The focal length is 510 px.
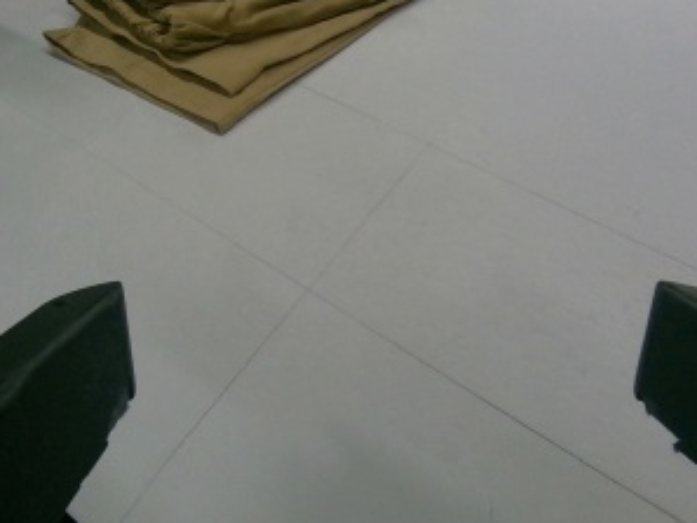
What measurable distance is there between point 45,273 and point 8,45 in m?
0.165

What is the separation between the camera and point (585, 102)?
254 millimetres

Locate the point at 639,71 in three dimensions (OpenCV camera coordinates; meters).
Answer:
(0.150, -0.098, 0.266)

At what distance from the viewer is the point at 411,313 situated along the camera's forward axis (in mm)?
196

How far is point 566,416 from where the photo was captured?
0.175 metres

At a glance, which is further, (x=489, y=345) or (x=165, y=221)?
(x=165, y=221)

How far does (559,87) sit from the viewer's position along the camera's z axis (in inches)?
10.22

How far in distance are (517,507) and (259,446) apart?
85mm

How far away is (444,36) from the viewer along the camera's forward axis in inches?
11.12

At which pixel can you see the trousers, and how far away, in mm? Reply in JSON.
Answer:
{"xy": [226, 38], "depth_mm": 266}

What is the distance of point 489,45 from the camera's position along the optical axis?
0.912 ft

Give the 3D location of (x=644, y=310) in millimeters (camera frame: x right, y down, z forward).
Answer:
(112, 19, 196)

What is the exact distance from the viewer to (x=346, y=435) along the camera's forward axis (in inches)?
6.80

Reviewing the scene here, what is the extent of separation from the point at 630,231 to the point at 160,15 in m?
0.244

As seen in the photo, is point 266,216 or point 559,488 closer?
point 559,488

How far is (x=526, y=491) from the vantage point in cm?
16.3

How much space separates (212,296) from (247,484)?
0.237ft

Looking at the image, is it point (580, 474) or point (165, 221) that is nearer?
point (580, 474)
